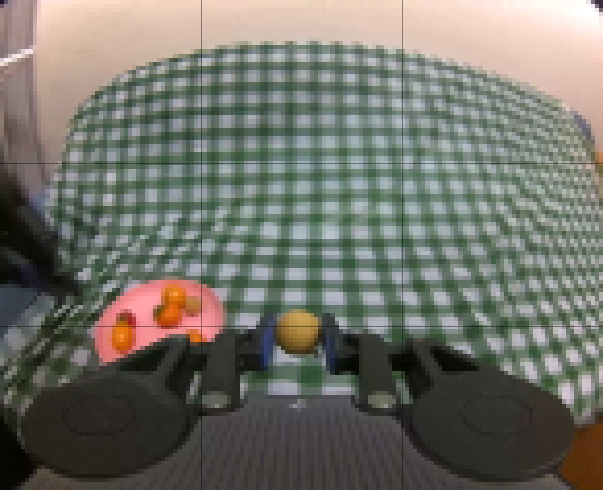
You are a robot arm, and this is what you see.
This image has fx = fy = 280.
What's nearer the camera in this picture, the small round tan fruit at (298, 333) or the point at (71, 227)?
The small round tan fruit at (298, 333).
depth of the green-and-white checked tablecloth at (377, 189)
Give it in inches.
23 in.
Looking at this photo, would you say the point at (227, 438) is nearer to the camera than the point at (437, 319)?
Yes.
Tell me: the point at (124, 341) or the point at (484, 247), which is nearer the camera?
The point at (124, 341).
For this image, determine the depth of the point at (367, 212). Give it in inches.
23 in.
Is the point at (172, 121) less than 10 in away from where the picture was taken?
No.
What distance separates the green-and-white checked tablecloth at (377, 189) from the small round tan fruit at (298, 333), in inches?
21 in.
